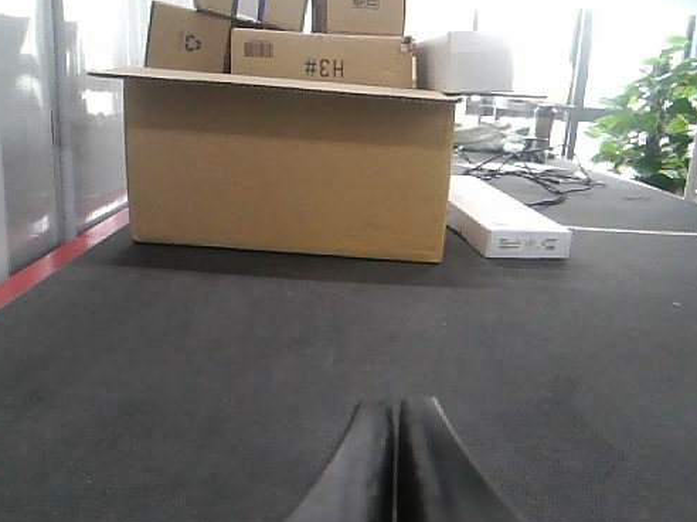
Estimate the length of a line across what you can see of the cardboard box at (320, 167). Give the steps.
Physical size: about 43.8 cm
Opposite edges: (126, 153), (448, 177)
Size in pixels = sqrt((448 - 126)^2 + (177 - 153)^2) = 323 px
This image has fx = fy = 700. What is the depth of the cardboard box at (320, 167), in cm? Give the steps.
Distance = focal length * physical size / size in pixels = 700 * 43.8 / 323 = 94.9 cm
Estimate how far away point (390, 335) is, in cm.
72.1
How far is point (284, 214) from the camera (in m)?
0.979
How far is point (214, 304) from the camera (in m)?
0.775
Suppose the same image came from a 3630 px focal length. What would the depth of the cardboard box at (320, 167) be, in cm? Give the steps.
Distance = focal length * physical size / size in pixels = 3630 * 43.8 / 323 = 492.2 cm
